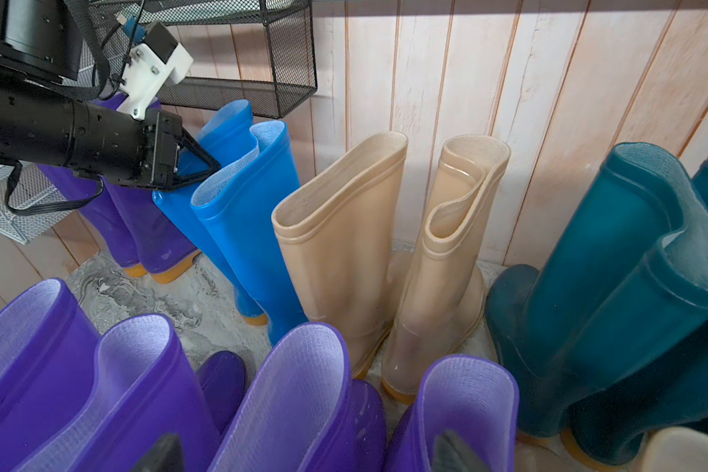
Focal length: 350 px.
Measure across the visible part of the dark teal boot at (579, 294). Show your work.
True span: about 24.3 cm
Endpoints: (499, 355), (701, 203)
Apparent span = sqrt((701 - 499)^2 + (355 - 203)^2) = 253 px
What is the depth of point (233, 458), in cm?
16.1
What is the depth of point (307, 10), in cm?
47.3
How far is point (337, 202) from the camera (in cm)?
29.4
